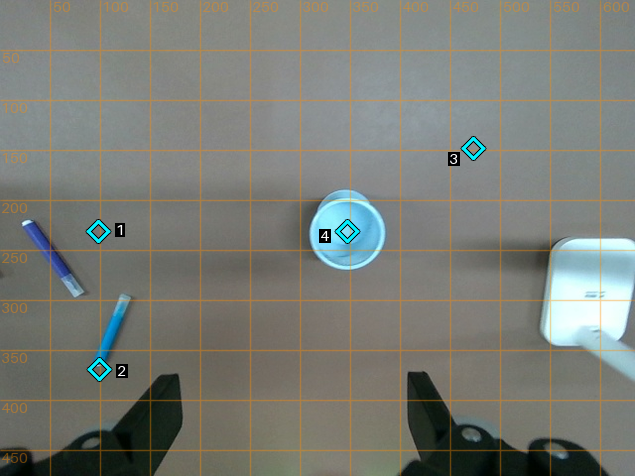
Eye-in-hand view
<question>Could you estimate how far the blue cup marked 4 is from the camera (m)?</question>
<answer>0.550 m</answer>
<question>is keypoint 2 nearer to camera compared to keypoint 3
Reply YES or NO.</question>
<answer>NO</answer>
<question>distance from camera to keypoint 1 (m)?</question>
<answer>0.570 m</answer>
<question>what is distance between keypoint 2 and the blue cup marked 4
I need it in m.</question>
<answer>0.468 m</answer>
